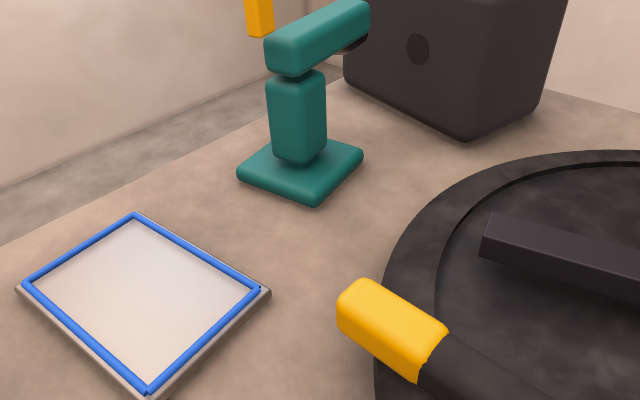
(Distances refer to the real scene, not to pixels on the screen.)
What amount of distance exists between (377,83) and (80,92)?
182.0 centimetres

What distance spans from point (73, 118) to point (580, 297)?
225.1 centimetres

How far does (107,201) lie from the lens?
0.59 m

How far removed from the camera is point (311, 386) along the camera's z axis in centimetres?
37.7

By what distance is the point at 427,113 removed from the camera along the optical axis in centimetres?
67.6

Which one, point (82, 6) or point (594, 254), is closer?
point (594, 254)

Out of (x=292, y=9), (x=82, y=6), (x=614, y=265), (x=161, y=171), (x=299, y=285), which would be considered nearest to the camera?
(x=614, y=265)

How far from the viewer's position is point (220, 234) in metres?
0.53

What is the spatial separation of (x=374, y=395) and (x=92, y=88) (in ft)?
7.14

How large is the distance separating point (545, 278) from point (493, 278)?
43mm

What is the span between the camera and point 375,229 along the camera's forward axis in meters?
0.53

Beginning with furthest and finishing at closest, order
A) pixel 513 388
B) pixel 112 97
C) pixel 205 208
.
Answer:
pixel 112 97 > pixel 205 208 > pixel 513 388

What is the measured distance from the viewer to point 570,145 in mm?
654

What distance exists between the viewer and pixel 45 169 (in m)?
2.11

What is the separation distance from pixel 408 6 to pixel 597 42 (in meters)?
1.69

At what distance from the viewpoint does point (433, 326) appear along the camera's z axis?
0.991 ft

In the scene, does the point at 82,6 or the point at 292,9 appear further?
the point at 292,9

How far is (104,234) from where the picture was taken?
0.51m

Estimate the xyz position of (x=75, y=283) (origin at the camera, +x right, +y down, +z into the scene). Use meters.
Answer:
(-0.247, 0.084, 0.460)

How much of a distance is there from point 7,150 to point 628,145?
2216 mm

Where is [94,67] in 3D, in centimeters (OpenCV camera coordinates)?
(-103.4, -60.8, 208.8)

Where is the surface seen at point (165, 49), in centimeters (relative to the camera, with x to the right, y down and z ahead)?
(-78.4, -76.4, 231.1)

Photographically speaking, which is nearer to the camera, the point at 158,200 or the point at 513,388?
the point at 513,388
